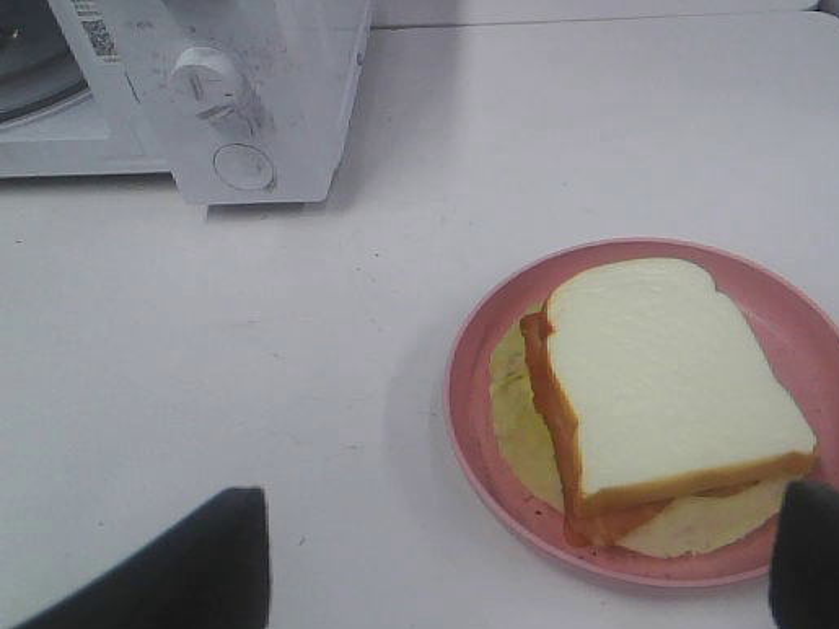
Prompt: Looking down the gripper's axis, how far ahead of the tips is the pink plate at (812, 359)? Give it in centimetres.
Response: 29.4 cm

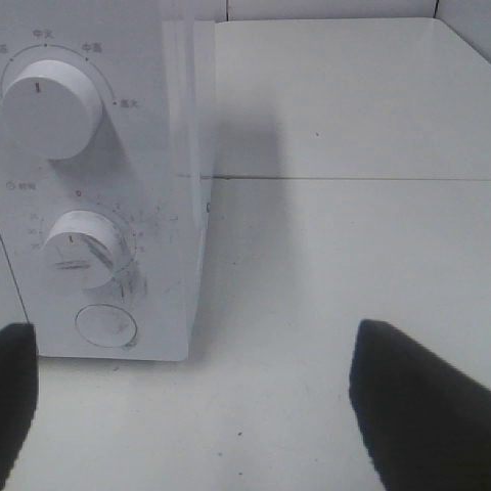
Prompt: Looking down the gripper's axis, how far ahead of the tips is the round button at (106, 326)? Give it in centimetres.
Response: 15.4 cm

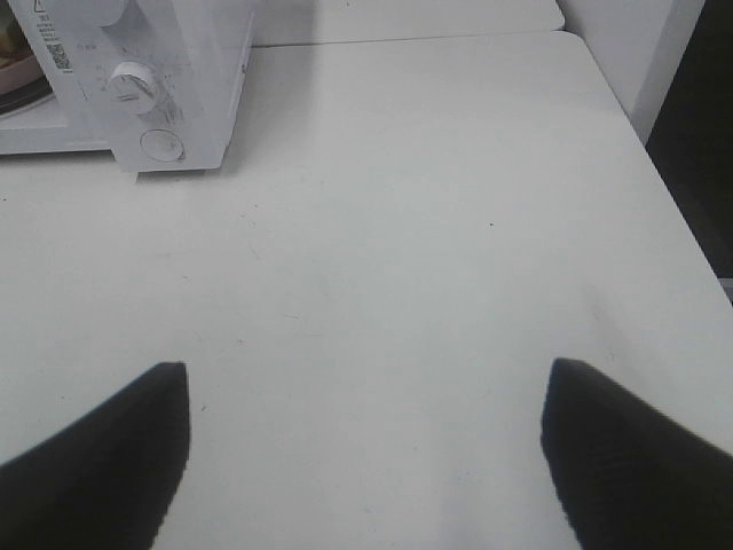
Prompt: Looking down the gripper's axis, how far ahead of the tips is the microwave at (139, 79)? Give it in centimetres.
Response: 35.9 cm

